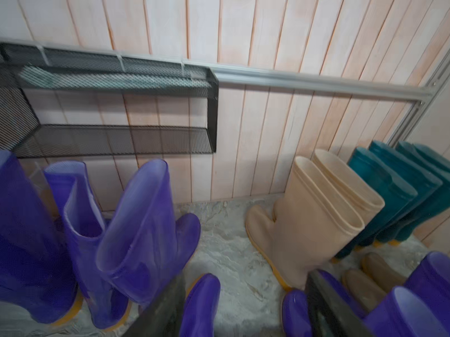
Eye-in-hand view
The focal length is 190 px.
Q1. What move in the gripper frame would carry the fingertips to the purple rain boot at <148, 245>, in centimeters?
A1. The gripper should go 11.9 centimetres left, 9.1 centimetres down and 10.6 centimetres forward.

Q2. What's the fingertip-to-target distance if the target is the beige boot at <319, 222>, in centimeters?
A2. The beige boot at <319, 222> is 25.5 centimetres away.

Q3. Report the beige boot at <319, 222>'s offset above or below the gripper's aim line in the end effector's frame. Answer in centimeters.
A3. For the arm to point straight at the beige boot at <319, 222>, its up/down shift in the gripper's frame is 12.6 centimetres down.

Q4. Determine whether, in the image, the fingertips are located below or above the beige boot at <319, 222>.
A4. The fingertips appear below the beige boot at <319, 222> in the image.

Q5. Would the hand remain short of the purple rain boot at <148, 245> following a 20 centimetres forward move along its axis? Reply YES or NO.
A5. NO

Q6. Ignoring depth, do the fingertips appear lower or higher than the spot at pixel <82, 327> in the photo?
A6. In the photo, the fingertips appear higher than the spot at pixel <82, 327>.

